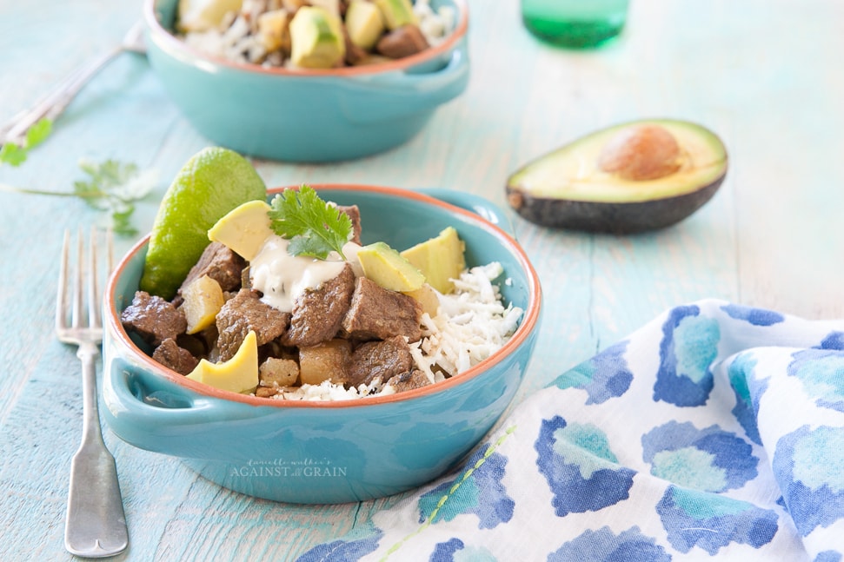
Question: How far back from the lens is the avocado half (centimeters)? Return JSON.
Answer: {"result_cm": 67.3}

Question: Any idea how far the avocado half located at (621, 178) is from the cilantro sprig located at (309, 223) (centimeters)? Return JSON.
Answer: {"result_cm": 19.8}

Question: Give the depth of the lime wedge relative to the camera. I need it in centimeters. Return JSON.
Answer: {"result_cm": 55.3}

Question: what is distance of the chunk of beef located at (321, 311) to the camera
I need it in centimeters. Return JSON.
Answer: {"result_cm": 50.8}

Question: Along the viewing direction, how far away is the cilantro sprig located at (309, 223) (centimeters)? Return JSON.
Answer: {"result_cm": 52.4}

Question: Report the point-to-point distance between the potato chunk located at (202, 303) and the chunk of beef located at (321, 311). I need it in centimeters. Return JSON.
Answer: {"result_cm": 4.6}

Question: How far apart, point to point, are the lime wedge located at (196, 214) and the point at (70, 424) (centimeters)? Return JSON.
Answer: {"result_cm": 8.8}

Question: How much distance separates the camera from the point at (794, 418) (centimeters)? Return JSON.
Answer: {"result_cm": 51.7}

